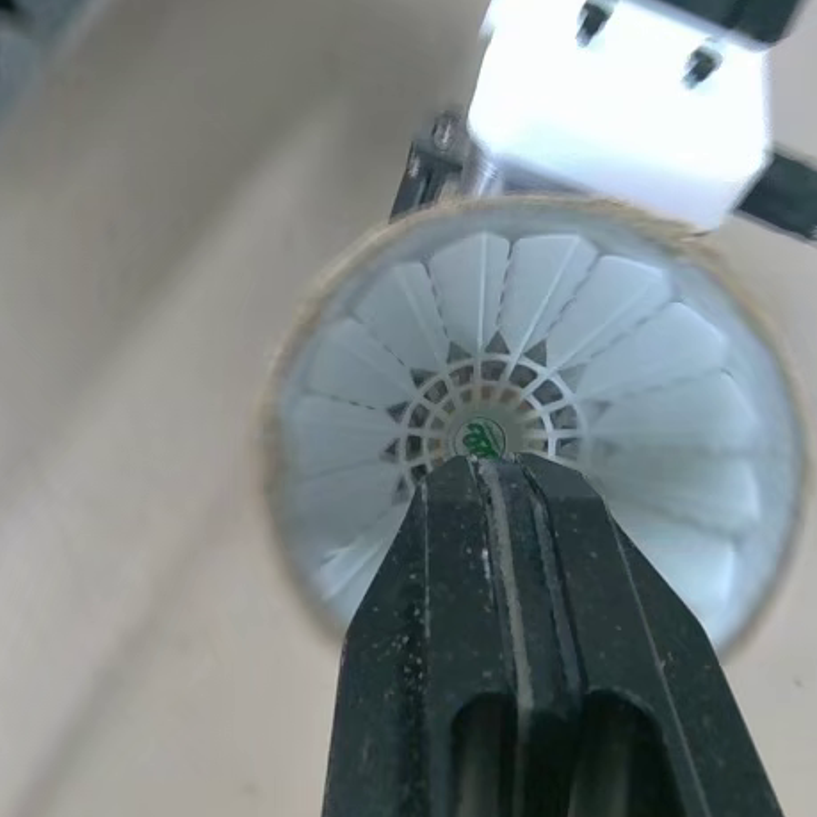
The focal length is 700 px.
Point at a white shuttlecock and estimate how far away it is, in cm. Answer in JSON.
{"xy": [611, 364], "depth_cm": 11.4}
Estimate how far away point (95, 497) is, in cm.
20.8
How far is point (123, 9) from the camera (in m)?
0.26
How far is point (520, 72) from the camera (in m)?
0.10
